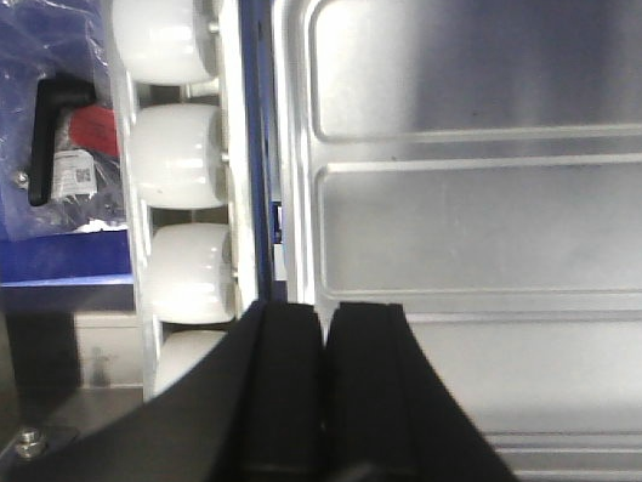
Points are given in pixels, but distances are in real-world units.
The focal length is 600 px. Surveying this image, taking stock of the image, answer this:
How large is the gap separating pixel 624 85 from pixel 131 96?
5.22 inches

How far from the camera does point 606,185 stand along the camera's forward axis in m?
0.156

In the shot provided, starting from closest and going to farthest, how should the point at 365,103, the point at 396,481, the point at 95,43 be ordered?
the point at 396,481, the point at 365,103, the point at 95,43

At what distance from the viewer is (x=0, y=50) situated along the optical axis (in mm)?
653

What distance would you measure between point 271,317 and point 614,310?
0.105 meters

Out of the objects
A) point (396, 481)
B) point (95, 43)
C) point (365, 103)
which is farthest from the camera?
point (95, 43)

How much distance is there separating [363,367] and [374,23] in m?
0.092

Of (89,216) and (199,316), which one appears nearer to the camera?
(199,316)

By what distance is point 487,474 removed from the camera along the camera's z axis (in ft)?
0.236

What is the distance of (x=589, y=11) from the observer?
145 millimetres

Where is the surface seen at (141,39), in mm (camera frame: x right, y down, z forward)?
(-49, -55, 161)

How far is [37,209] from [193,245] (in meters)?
0.596

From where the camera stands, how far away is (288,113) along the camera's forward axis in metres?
0.153

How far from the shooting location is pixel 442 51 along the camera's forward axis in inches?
5.89

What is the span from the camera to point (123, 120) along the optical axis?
0.175 meters

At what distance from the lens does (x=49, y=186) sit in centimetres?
67.5

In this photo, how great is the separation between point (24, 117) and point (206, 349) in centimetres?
59.3

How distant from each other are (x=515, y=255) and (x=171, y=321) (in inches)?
4.08

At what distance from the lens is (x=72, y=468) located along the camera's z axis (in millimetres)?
62

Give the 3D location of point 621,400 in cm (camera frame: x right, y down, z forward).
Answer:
(8.4, 4.4, 17.2)

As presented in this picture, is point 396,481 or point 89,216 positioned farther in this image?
point 89,216

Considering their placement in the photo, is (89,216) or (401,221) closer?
(401,221)

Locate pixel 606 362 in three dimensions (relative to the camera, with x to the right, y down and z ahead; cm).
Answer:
(7.9, 3.4, 17.0)
